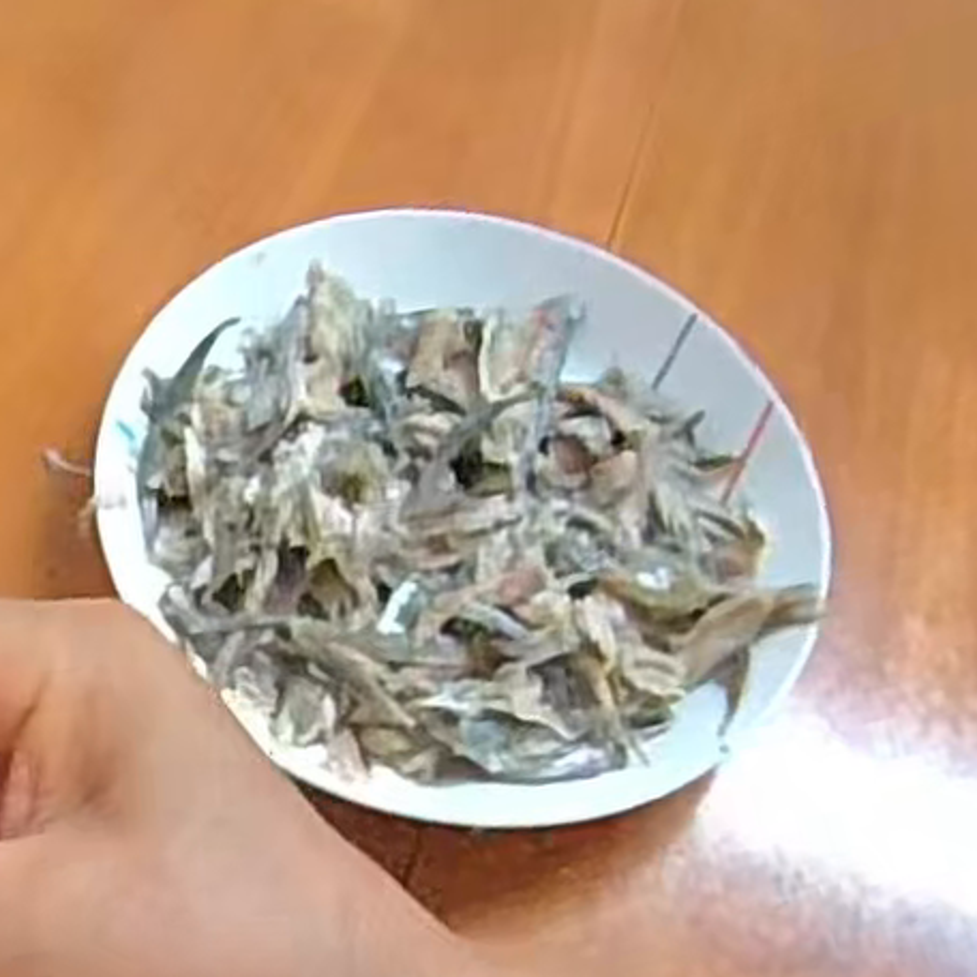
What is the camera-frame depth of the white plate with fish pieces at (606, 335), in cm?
40.8
